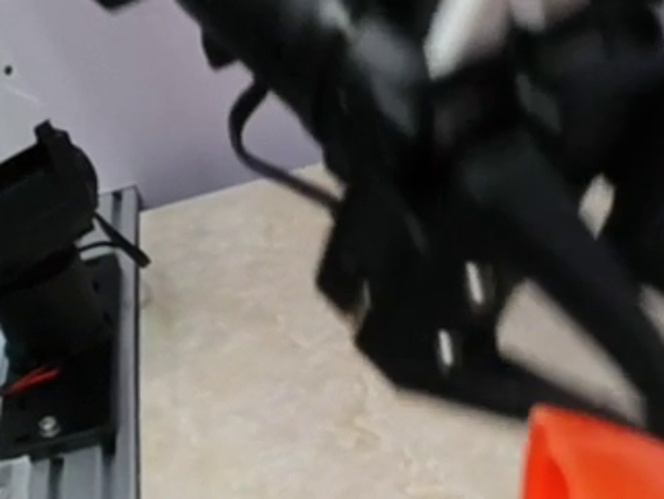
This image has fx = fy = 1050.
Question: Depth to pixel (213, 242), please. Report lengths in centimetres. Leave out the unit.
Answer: 73.6

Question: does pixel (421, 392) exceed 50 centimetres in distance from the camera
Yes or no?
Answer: no

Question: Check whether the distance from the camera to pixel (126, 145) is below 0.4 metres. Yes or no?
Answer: no

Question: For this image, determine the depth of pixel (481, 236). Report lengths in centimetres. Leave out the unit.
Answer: 20.8

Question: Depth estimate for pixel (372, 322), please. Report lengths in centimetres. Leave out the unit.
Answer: 24.1

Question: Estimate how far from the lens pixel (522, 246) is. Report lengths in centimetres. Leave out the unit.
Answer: 20.5

